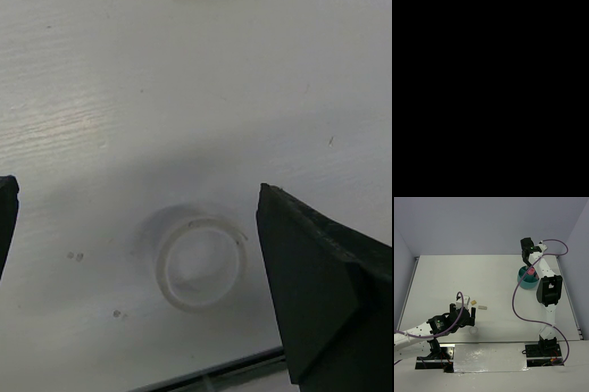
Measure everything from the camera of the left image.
Which way should the end effector shift to line up with the dark strip located at [187, 388], left or right?
Right.
